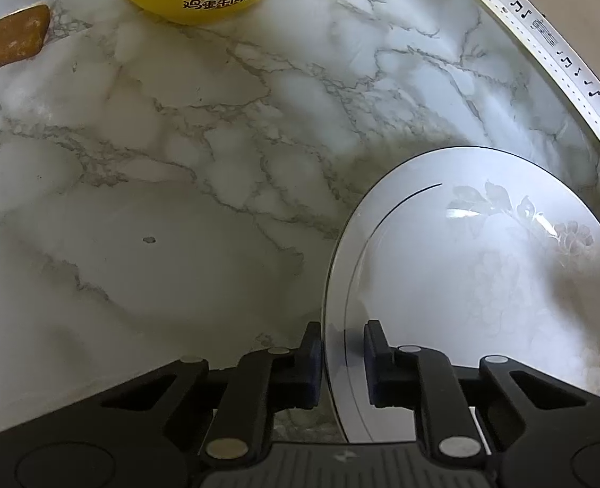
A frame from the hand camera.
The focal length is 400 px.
Query: Please tell me the depth of the spot at (x=238, y=242) as seen from the camera.
Result: 193mm
Query: Based on this photo, what's the distance between the spot at (x=65, y=150) and the spot at (x=97, y=176)?
Result: 30mm
Query: the depth at the spot at (x=365, y=246)?
Result: 175mm
Query: Measure the spot at (x=365, y=246) to the spot at (x=233, y=276), straight line.
Result: 63mm
Query: How far away does the spot at (x=233, y=276) sit from the point where this was shot?
Result: 187mm
